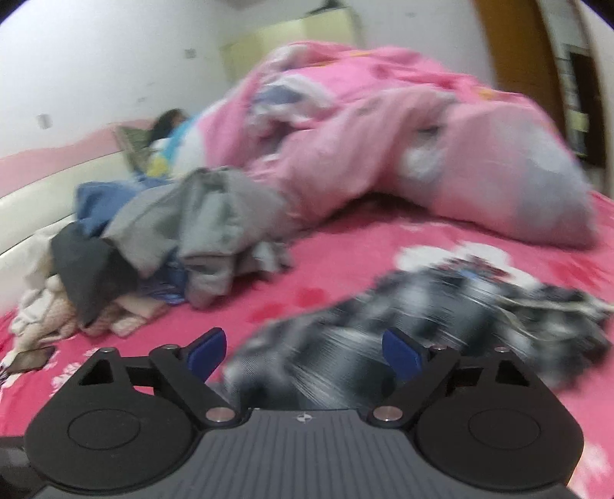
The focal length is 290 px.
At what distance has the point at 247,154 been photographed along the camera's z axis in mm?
677

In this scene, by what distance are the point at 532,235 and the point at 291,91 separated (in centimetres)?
59.5

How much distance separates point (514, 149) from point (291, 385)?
46.0 centimetres

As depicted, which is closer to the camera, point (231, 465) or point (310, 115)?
point (231, 465)

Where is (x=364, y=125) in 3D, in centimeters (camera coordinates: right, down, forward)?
(10.5, -26.1, 48.8)

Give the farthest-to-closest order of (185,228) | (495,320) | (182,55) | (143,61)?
(182,55) → (143,61) → (185,228) → (495,320)

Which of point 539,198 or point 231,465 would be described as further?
point 539,198

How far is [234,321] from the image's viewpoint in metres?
0.382

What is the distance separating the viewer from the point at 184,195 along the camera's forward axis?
0.506 m

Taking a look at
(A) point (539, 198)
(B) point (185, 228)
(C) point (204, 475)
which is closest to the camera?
(C) point (204, 475)

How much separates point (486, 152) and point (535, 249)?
0.175 metres

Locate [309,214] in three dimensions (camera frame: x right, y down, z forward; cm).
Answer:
(0.1, -10.5, 60.4)

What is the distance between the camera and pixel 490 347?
0.506 feet

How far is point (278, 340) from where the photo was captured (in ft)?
0.678

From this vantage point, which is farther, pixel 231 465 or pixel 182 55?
pixel 182 55

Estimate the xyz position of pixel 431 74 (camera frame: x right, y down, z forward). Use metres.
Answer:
(0.347, -0.537, 0.627)

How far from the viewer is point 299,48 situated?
24.69 inches

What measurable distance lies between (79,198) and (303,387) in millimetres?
682

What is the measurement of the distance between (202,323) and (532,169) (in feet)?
1.827

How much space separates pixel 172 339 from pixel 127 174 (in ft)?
3.457

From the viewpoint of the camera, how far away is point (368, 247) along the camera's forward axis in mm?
477

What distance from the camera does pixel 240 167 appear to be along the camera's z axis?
67.7 centimetres

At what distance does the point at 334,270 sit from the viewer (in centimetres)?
43.9
